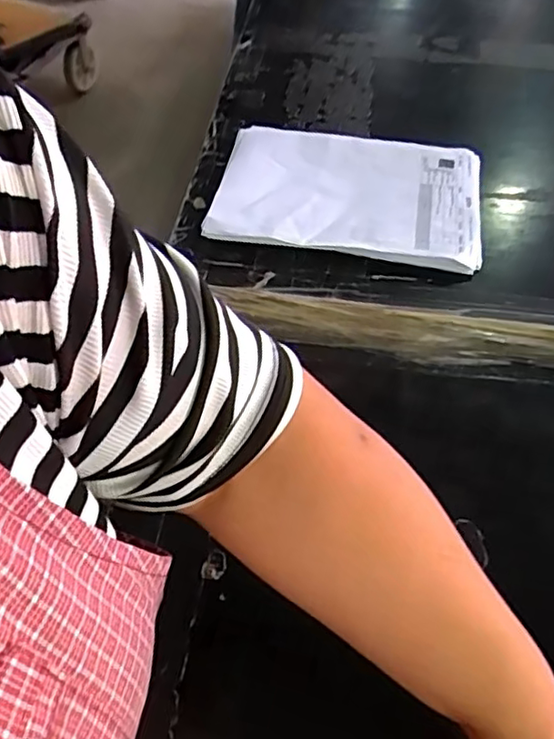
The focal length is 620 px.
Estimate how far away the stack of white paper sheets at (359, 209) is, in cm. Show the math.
Edges: (221, 179), (481, 216)
Physical span ~ 30.3 cm
Span in the image = sqrt((481 - 221)**2 + (216 - 179)**2) = 263 px
Distance = focal length * physical span / span in the image = 620 * 30.3 / 263 = 71.4 cm
